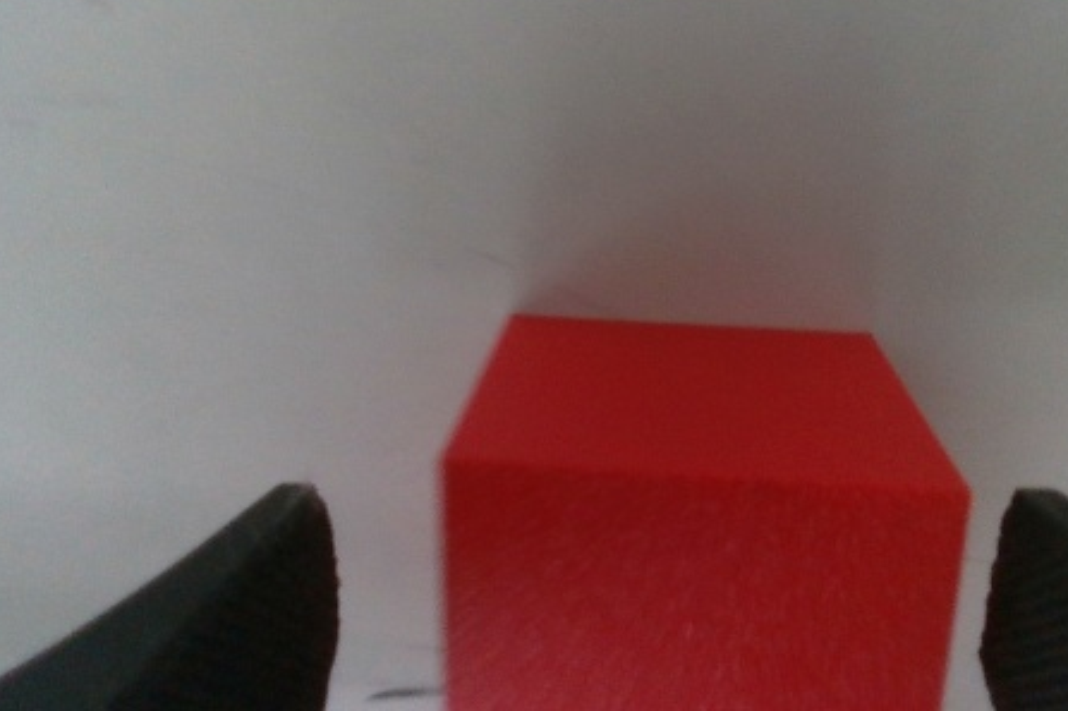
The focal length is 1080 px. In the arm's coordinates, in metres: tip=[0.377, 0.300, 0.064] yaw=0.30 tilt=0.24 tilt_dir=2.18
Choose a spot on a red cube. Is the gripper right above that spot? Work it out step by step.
Red cube: at (705, 491)
Spot straight below the gripper: (651, 577)
Gap right in the image ≈ 0.006 m
Gap up in the image ≈ 0.015 m
Image right, in the arm's axes = (cos(yaw), sin(yaw)) = (cos(0.30), sin(0.30)) = (0.955, 0.296)
Image up, in the arm's axes = (-sin(yaw), cos(yaw)) = (-0.296, 0.955)
Move = gap right · image right + gap up · image up = 0.006 · (0.955, 0.296) + 0.015 · (-0.296, 0.955) = (0.001, 0.016) m
Target = tip + move = (0.377, 0.300) + (0.001, 0.016) = (0.378, 0.316) m
Distance to move = √(0.001² + 0.016²) = 0.016 m
Lined up (within 0.02 m)? 0.016 < 0.02, so yes
